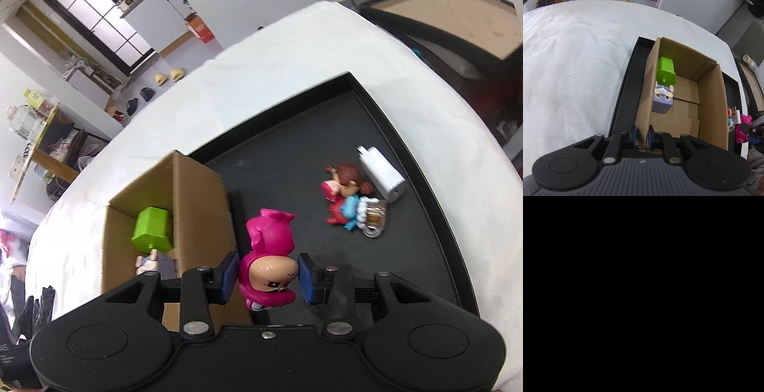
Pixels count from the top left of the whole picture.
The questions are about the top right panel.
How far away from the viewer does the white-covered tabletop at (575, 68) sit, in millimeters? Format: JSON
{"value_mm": 222}
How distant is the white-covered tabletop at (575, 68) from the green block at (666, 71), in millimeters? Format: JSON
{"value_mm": 202}
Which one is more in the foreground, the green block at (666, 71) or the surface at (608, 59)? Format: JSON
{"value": "green block at (666, 71)"}
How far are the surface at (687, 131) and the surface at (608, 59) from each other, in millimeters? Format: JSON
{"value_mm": 241}
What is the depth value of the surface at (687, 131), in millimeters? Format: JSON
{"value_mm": 218}
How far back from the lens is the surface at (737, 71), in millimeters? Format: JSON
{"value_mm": 397}
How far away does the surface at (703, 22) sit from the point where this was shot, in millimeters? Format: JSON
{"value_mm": 1062}
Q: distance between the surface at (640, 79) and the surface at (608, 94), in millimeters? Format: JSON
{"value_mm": 79}
